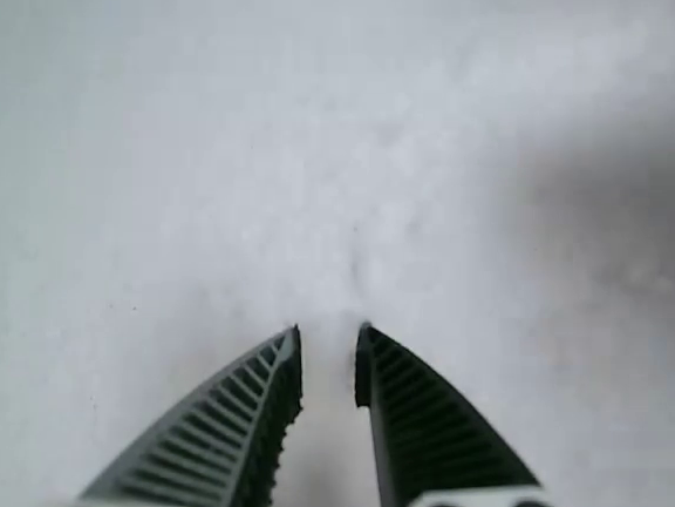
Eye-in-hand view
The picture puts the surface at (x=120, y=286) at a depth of 22.0 centimetres.
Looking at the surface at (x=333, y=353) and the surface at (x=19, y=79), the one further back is the surface at (x=19, y=79).
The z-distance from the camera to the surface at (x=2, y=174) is 29.3 centimetres.
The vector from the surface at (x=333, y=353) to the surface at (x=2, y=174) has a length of 23.5 centimetres.
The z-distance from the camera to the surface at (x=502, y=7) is 18.9 centimetres.
